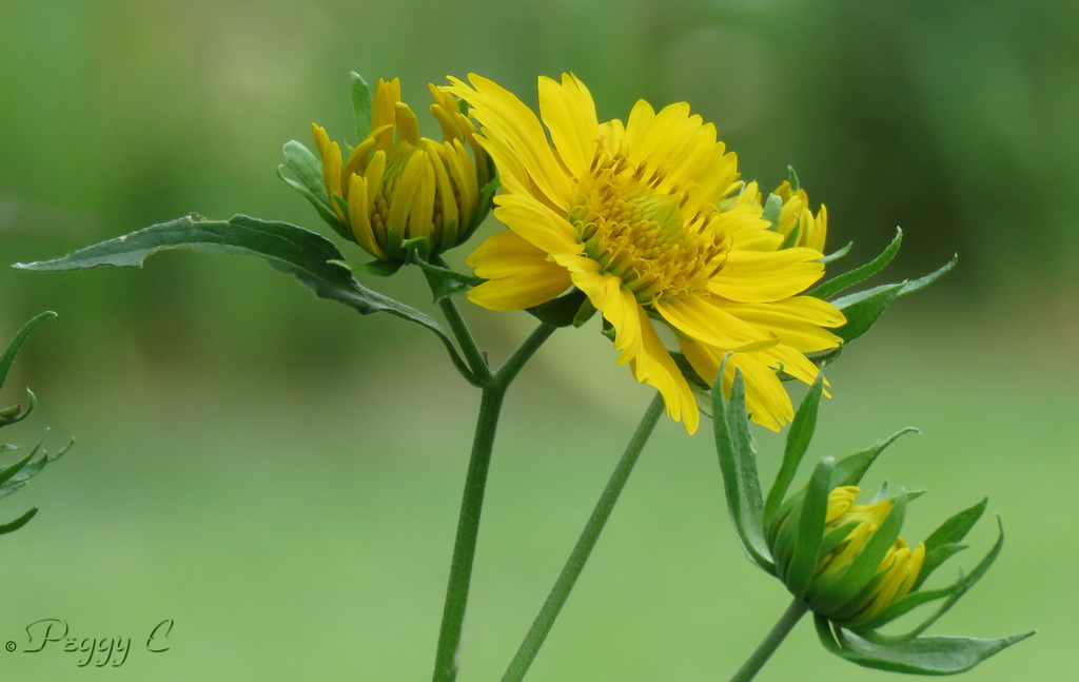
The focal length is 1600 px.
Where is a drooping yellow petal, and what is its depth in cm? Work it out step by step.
Position in the image: (570, 121)
Endpoints: (563, 76), (583, 173)
Apparent size = sqrt((583 - 563)^2 + (173 - 76)^2) = 99 px
True size: about 1.2 cm
Distance from the camera = focal length * true size / apparent size = 1600 * 1.2 / 99 = 19.4 cm
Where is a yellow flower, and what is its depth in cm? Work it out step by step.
Position in the image: (645, 242)
Endpoints: (451, 88), (813, 375)
Apparent size = sqrt((813 - 451)^2 + (375 - 88)^2) = 462 px
True size: about 5.6 cm
Distance from the camera = focal length * true size / apparent size = 1600 * 5.6 / 462 = 19.4 cm
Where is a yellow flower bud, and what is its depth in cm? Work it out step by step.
Position in the image: (407, 178)
Endpoints: (322, 178), (491, 176)
Apparent size = sqrt((491 - 322)^2 + (178 - 176)^2) = 169 px
True size: about 1.9 cm
Distance from the camera = focal length * true size / apparent size = 1600 * 1.9 / 169 = 18.0 cm
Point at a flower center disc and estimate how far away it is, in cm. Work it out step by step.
Position in the image: (646, 230)
Endpoints: (582, 178), (707, 279)
Apparent size = sqrt((707 - 582)^2 + (279 - 178)^2) = 161 px
True size: about 2.0 cm
Distance from the camera = focal length * true size / apparent size = 1600 * 2.0 / 161 = 19.9 cm
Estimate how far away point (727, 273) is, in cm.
19.9
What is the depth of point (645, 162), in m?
0.201
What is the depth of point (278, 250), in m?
0.180
